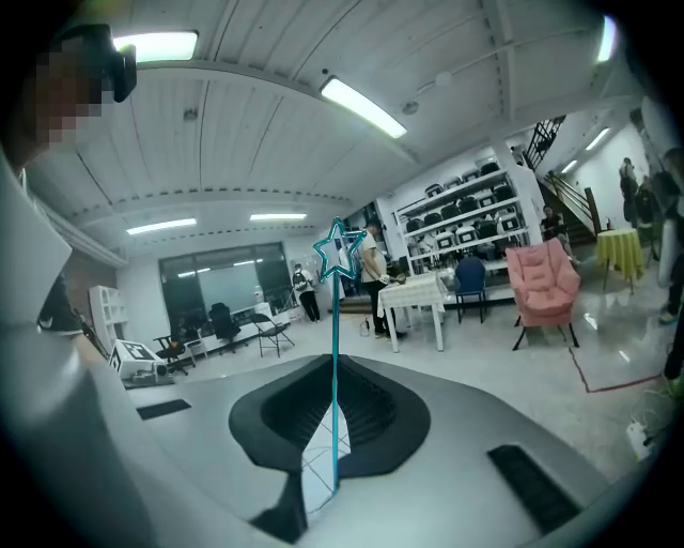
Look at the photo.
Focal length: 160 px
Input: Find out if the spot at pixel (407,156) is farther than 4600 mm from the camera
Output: no
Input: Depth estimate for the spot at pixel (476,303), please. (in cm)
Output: 208.0 cm
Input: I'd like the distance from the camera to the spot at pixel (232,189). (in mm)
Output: 2266 mm
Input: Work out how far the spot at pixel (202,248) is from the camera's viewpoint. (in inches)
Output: 135.4 in
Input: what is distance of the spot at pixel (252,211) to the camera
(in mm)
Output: 3195 mm
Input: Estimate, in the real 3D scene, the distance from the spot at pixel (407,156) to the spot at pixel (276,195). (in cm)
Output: 246.6 cm
